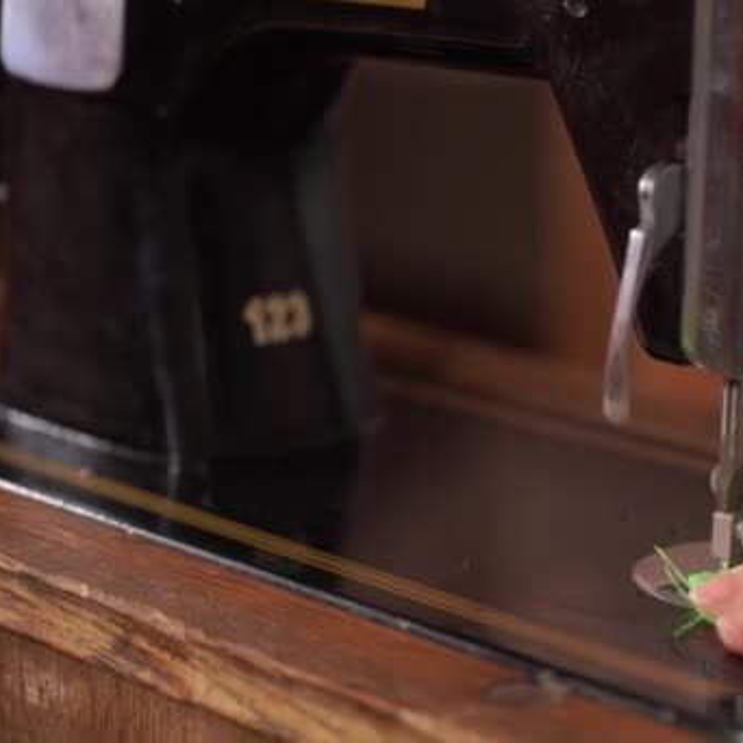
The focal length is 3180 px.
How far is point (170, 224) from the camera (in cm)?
77.4
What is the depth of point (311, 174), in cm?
80.0
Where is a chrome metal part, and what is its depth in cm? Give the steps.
Position in the image: (637, 270)
Edge pixels: (607, 418), (668, 164)
Span in pixels = sqrt((668 - 607)^2 + (418 - 164)^2) = 261 px
Physical span ≈ 5.2 cm
Depth = focal length * physical span / span in pixels = 3180 * 5.2 / 261 = 63.4 cm
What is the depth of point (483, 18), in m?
0.679
